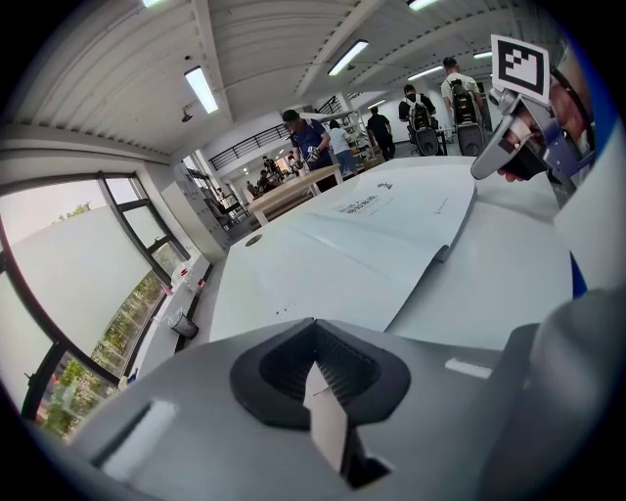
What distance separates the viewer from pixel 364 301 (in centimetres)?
13.1

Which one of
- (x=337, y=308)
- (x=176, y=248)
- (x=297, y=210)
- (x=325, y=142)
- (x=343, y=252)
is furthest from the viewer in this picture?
(x=176, y=248)

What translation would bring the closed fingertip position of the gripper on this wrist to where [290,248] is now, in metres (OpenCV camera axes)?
(-0.048, -0.054, 0.143)

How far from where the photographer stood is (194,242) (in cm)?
254.4

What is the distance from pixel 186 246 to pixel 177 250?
0.207 meters

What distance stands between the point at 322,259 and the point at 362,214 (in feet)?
0.382

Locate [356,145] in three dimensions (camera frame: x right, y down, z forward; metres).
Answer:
(1.210, -2.972, 3.681)

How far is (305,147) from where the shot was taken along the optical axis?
171.9 cm

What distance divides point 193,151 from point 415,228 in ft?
15.352

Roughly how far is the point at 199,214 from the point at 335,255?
10.934 feet

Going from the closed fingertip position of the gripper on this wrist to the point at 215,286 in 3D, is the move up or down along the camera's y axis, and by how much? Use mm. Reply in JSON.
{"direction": "down", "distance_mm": 559}

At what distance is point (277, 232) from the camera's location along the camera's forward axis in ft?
1.164

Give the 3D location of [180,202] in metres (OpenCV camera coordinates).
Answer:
(-2.527, -0.878, 2.168)

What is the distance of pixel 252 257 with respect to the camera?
0.299 m

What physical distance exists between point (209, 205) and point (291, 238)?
14.561ft

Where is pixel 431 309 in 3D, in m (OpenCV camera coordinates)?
(0.092, 0.048, 0.094)

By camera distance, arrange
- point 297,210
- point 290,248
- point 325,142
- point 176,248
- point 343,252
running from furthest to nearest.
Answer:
point 176,248, point 325,142, point 297,210, point 290,248, point 343,252

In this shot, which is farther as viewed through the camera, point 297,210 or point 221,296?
point 297,210

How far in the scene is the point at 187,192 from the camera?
2320 millimetres

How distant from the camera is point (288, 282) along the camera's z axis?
0.612 ft

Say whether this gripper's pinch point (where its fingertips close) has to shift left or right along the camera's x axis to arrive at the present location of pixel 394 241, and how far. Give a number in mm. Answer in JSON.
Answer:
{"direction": "right", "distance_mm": 87}

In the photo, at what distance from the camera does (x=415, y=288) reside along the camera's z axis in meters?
0.126

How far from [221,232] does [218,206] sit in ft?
4.207

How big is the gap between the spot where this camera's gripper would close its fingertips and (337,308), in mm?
28

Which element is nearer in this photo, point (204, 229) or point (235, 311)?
point (235, 311)

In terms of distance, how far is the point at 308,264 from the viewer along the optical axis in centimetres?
19.5

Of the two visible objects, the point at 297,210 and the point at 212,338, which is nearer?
the point at 212,338
